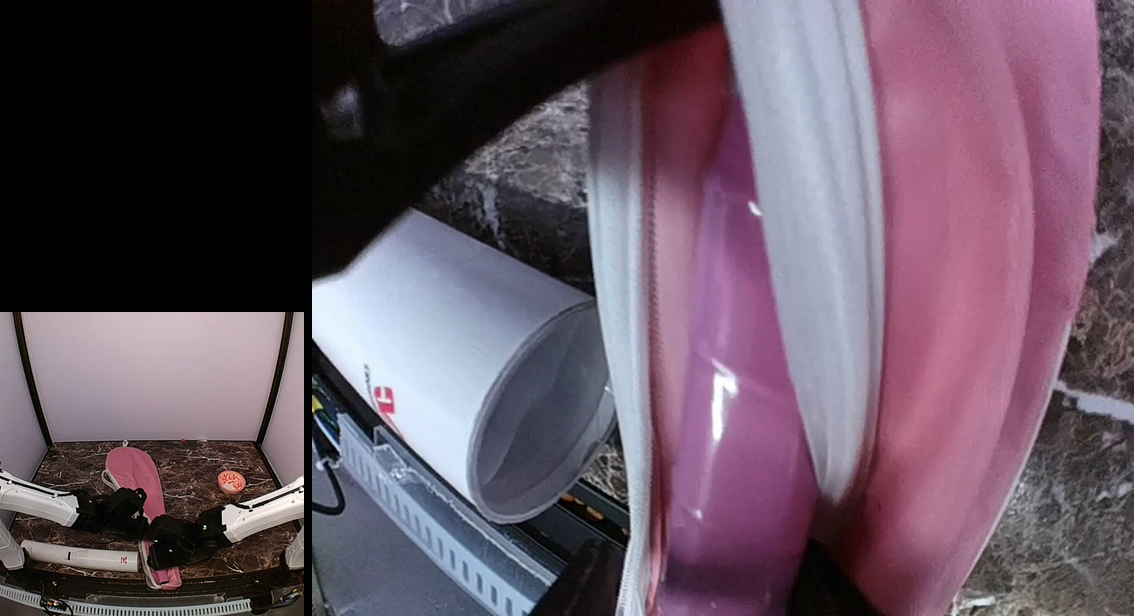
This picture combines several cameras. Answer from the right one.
For the fingers to point straight at the open bag located at <983, 270>, how much horizontal and vertical travel is needed, in cm?
Answer:
Move 6.5 cm right and 5.8 cm up to align with the open bag located at <983, 270>.
In the wrist cam view, is the glossy pink racket handle located at <733, 446> up or down from where the gripper points, and by how much, in cm?
Answer:
A correction of 4.1 cm up.
Could you work out how far sideways the hand must move to line up with the glossy pink racket handle located at <733, 446>, in cm?
Answer:
Looks like 0.5 cm right.
